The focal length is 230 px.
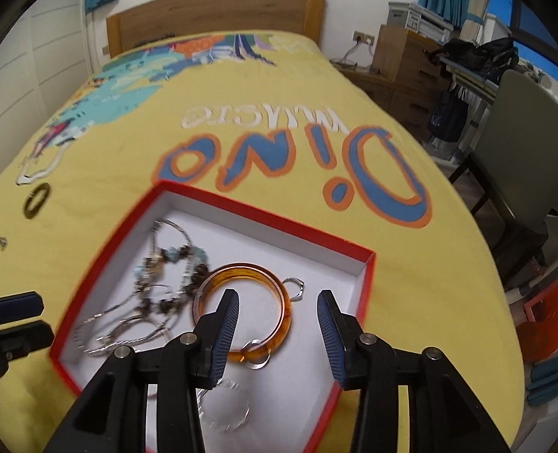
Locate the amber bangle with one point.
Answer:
[243,272]

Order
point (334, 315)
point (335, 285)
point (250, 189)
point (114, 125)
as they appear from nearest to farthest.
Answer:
point (334, 315)
point (335, 285)
point (250, 189)
point (114, 125)

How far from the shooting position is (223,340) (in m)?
0.083

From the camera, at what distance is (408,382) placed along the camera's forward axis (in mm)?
60

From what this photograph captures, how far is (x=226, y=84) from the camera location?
1.608 ft

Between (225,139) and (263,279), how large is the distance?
21.1 centimetres

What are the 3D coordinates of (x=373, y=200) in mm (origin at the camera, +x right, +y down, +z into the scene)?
(106, -30, 239)

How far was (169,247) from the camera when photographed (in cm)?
19.3

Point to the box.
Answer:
(265, 215)

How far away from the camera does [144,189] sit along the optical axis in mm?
229

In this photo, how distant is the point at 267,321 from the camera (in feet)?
0.528

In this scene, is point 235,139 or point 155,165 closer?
point 155,165

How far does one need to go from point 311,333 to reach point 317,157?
20.7 cm

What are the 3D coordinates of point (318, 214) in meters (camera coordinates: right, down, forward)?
(0.038, -0.011, 0.219)

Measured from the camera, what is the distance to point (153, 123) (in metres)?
0.337

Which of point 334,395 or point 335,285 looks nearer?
point 334,395

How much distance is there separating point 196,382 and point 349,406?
12.5 centimetres

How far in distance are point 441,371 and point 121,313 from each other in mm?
219

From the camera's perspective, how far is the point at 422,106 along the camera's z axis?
1216mm
